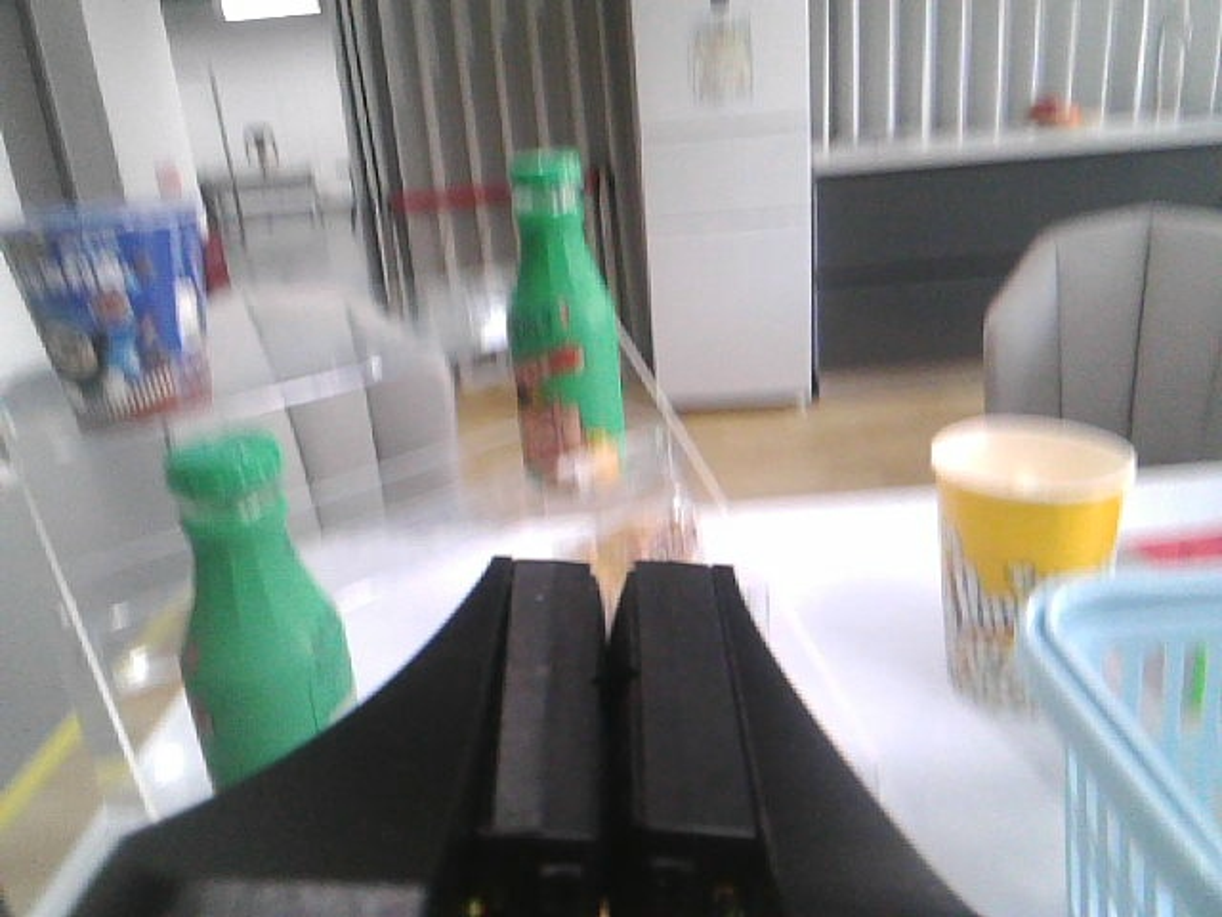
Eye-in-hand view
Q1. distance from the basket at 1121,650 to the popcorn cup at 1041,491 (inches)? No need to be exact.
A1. 5 in.

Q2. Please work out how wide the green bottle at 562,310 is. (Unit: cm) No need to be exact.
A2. 6 cm.

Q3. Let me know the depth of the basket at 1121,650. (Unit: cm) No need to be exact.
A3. 44 cm.

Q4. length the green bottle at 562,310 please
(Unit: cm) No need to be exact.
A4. 19 cm.

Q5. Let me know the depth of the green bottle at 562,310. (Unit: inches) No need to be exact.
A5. 20 in.

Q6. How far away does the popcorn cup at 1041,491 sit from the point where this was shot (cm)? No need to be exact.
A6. 56 cm.

